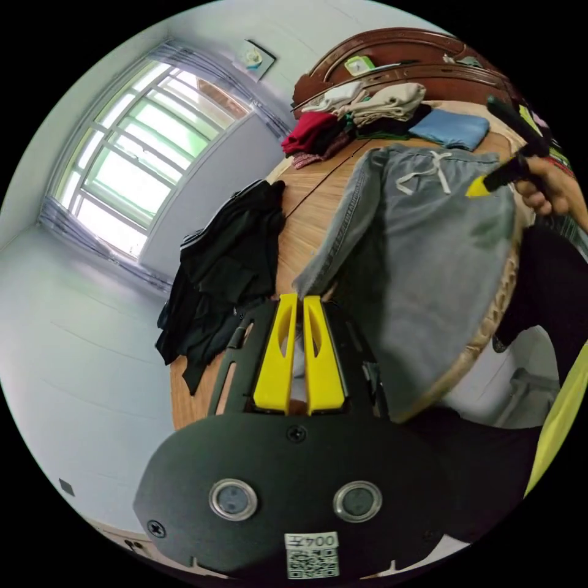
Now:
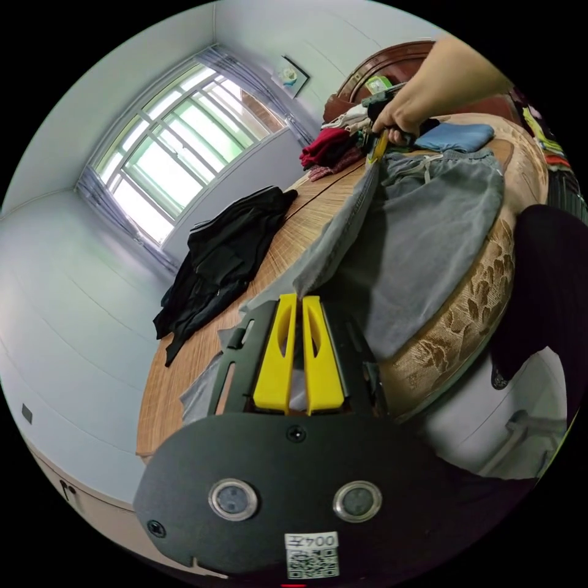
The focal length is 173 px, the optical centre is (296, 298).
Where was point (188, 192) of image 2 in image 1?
[156, 196]
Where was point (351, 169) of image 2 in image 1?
[344, 156]
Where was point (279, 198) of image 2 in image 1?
[271, 193]
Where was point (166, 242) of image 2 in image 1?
[143, 254]
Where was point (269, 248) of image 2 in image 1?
[280, 255]
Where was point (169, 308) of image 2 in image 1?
[172, 330]
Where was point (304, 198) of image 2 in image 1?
[299, 191]
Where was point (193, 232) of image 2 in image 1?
[185, 247]
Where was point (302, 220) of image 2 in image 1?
[306, 218]
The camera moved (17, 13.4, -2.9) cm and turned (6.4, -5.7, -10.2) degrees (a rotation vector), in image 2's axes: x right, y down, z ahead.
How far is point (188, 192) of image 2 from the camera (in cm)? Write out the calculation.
Match in image 1: (156, 196)
Lens distortion: too large to triangulate
Depth ≈ 240.0 cm
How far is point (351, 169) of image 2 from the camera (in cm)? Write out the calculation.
Match in image 1: (344, 156)
Lens distortion: too large to triangulate
Depth ≈ 96.8 cm
